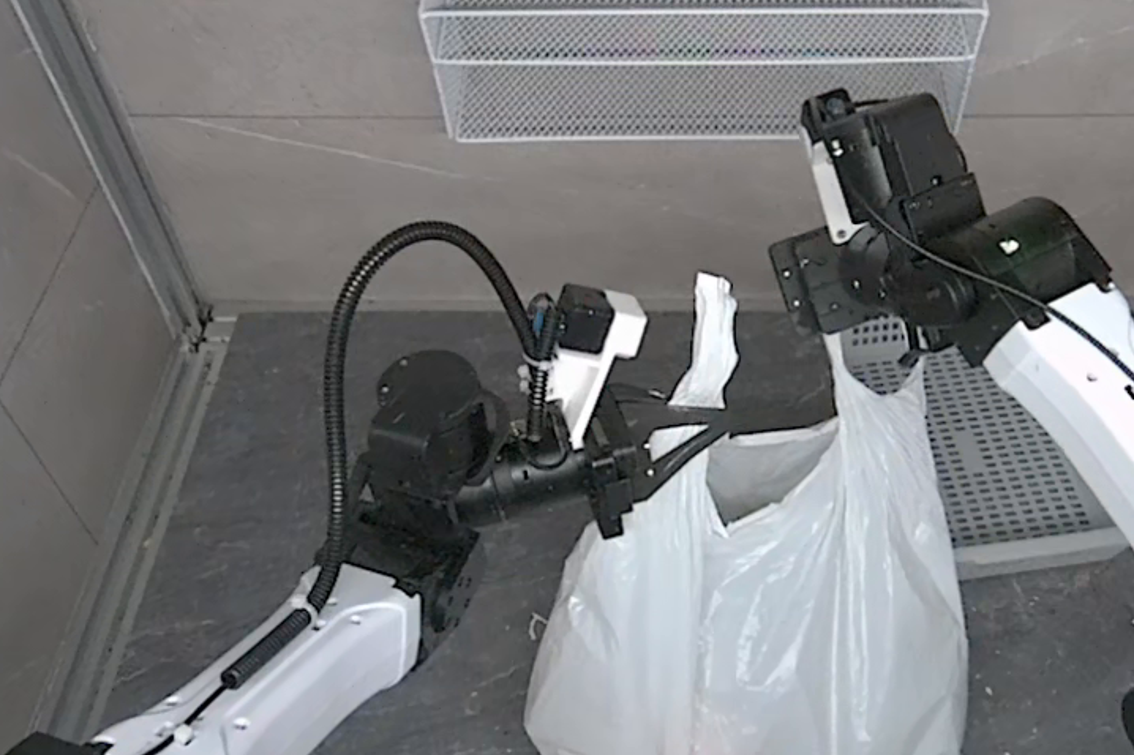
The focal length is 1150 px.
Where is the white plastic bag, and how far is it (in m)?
(766, 629), 0.820 m
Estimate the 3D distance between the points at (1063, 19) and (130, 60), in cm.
83.7
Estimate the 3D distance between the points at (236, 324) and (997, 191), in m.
0.804
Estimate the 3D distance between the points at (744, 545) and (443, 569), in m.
0.244
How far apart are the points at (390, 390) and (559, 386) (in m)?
0.103
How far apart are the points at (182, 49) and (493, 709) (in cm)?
64.6
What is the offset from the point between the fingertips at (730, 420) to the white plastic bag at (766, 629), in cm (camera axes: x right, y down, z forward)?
2.9, 14.9, 7.8
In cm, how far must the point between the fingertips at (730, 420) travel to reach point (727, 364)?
5.2
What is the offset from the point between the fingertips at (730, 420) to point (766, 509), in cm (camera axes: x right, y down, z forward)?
2.9, 6.4, 7.7
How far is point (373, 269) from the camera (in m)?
0.572
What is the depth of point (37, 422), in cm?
98.3
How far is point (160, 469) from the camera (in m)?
1.132
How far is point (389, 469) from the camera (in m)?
0.637
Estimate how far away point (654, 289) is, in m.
0.684
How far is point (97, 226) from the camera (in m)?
1.102
